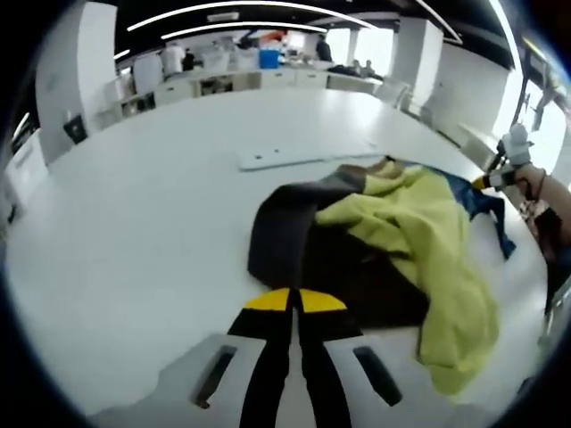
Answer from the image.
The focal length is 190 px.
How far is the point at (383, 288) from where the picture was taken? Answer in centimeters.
About 12.2 cm from the camera.

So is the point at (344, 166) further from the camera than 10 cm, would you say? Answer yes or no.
yes

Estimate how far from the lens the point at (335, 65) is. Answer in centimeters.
200.3 cm from the camera.

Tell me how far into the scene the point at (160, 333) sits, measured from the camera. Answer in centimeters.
The point at (160, 333) sits about 9.9 cm away.

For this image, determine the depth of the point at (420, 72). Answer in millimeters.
The camera is 2416 mm from the point at (420, 72).

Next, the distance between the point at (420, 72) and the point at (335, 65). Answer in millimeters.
My estimate is 2228 mm.

